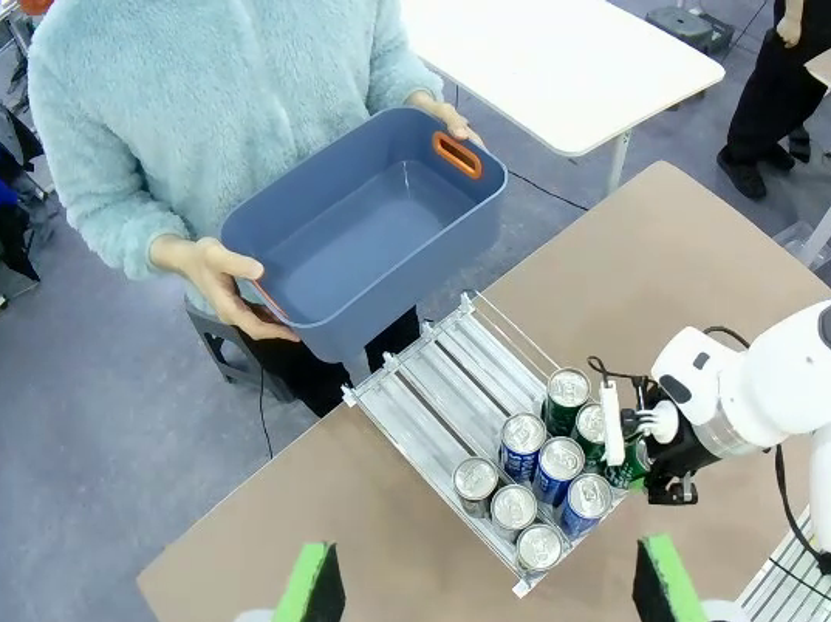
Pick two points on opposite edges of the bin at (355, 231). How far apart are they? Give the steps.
Real size ≈ 29.6 cm
Opposite edges: (270, 302), (471, 143)
Apparent size = √((471 - 270)² + (302 - 143)²) = 256 px
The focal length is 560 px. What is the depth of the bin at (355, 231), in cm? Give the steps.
Depth = focal length × real size / apparent size = 560 × 29.6 / 256 = 64.8 cm
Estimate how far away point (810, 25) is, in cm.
139.0
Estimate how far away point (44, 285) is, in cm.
194.9
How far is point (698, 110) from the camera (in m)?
2.420
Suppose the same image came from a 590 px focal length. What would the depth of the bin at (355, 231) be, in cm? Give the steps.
Depth = focal length × real size / apparent size = 590 × 29.6 / 256 = 68.2 cm
